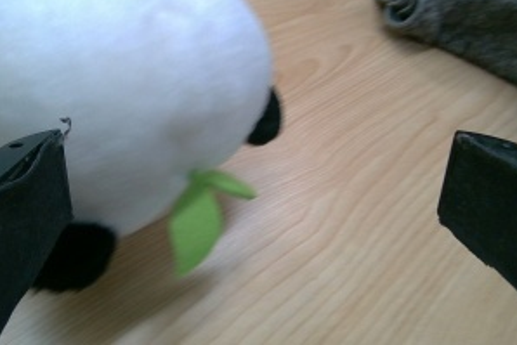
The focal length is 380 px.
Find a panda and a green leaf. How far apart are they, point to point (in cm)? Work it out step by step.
Panda: pixel (99, 77), depth: about 10.9 cm
Green leaf: pixel (198, 215), depth: about 13.2 cm
Gap in the image plane: about 5.3 cm
Depth gap = 13.2 - 10.9 = 2.3 cm
Total distance = sqrt(gap in the image plane^2 + depth gap^2) = sqrt(5.3^2 + 2.3^2) = 5.8 cm
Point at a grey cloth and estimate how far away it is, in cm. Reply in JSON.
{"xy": [469, 11], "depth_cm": 34.2}
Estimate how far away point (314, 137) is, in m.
0.251
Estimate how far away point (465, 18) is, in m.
0.347
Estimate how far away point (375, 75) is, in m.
0.314
